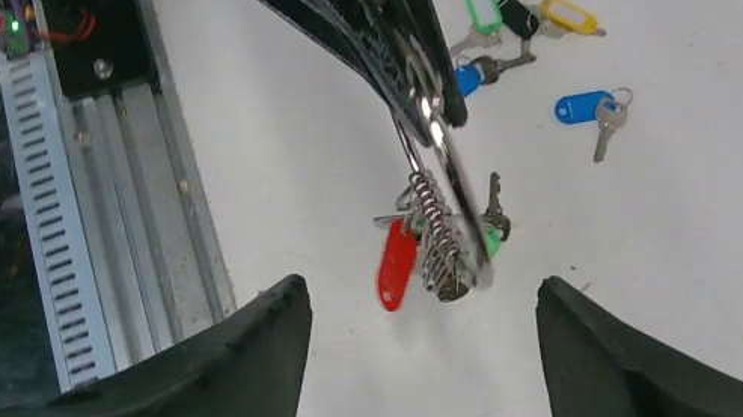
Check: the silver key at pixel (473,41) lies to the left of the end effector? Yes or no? No
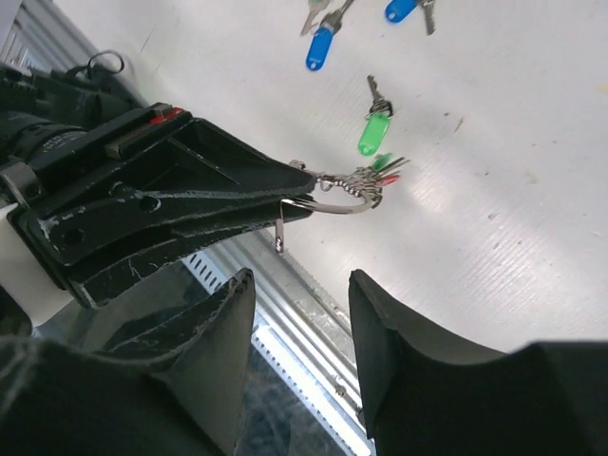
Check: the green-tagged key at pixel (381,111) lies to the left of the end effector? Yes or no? No
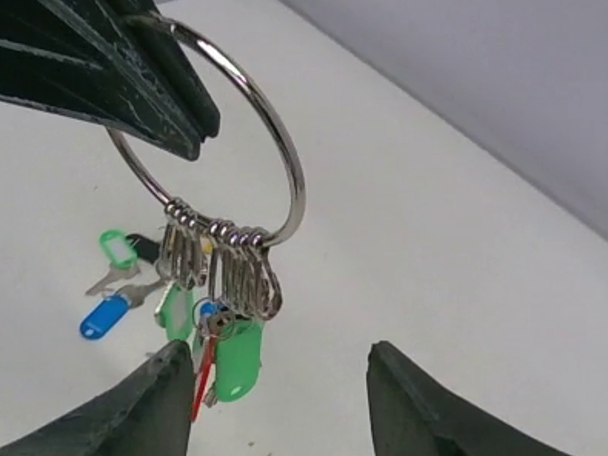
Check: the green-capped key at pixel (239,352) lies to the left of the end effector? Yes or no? Yes
